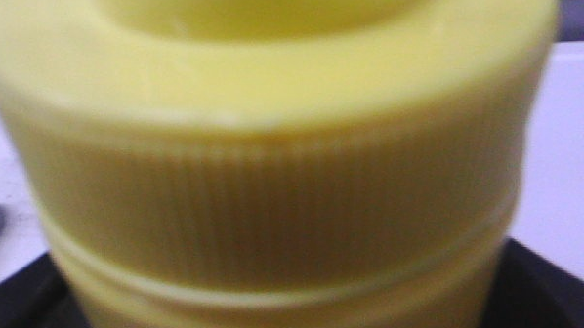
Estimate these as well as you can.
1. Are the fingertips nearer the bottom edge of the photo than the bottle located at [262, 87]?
Yes
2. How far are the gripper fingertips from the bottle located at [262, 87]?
Approx. 3.7 cm
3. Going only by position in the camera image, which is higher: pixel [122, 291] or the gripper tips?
The gripper tips
